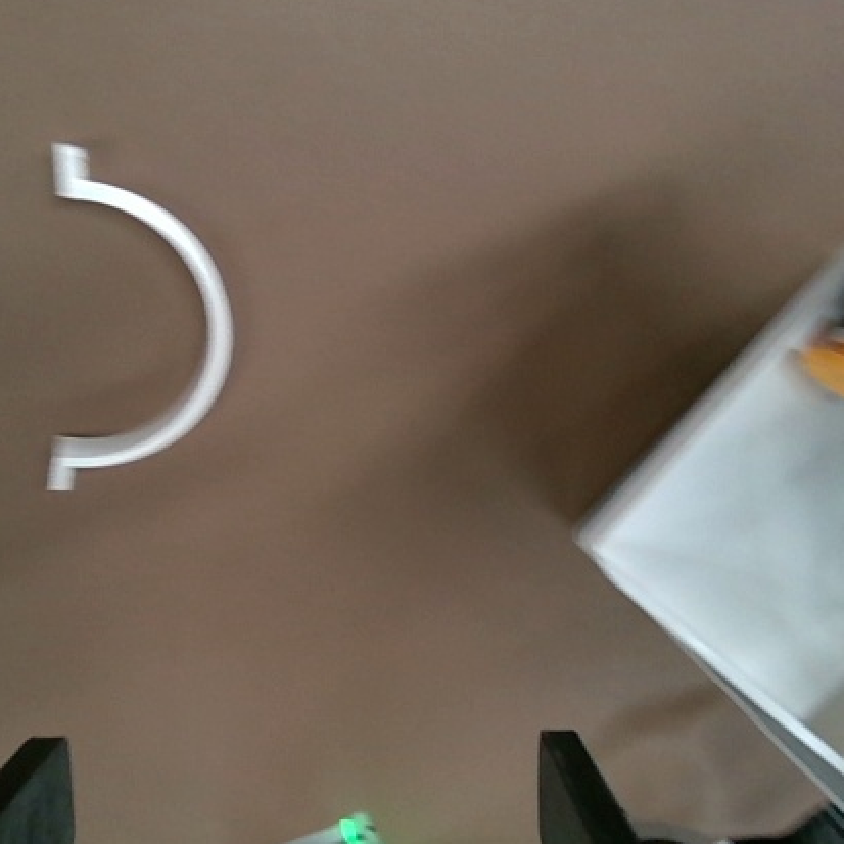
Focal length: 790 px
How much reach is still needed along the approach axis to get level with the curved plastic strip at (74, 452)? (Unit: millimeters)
309 millimeters.
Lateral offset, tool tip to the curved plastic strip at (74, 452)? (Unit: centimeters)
16.0 centimeters to the left.
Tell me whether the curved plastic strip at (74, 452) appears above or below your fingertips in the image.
Above.
